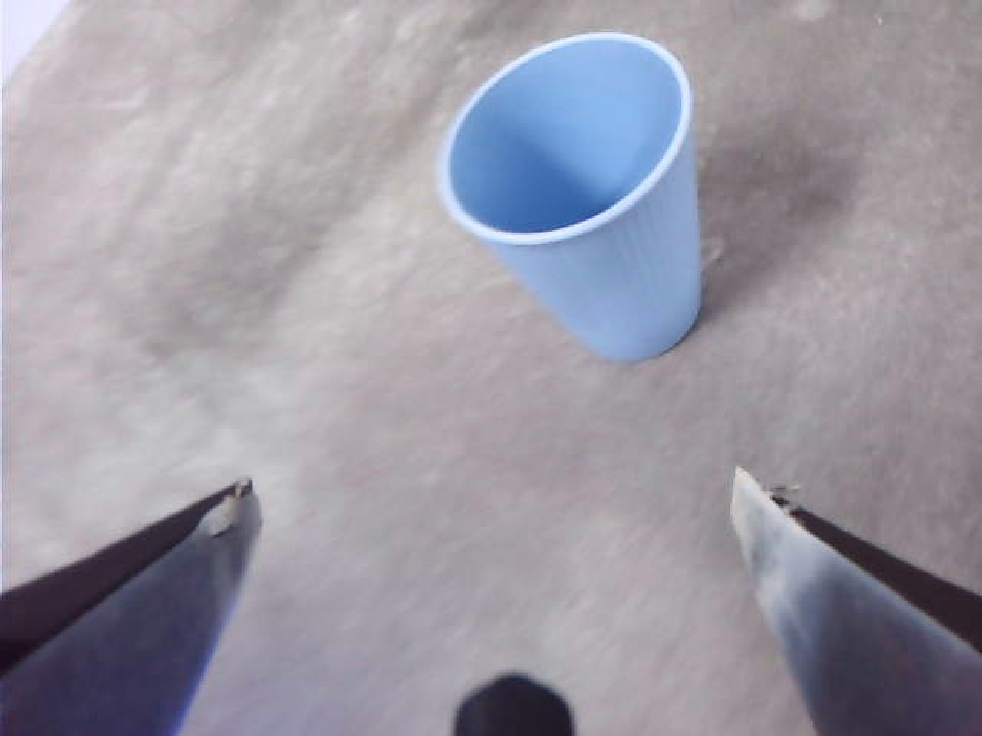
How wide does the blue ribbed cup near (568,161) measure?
7.9 centimetres.

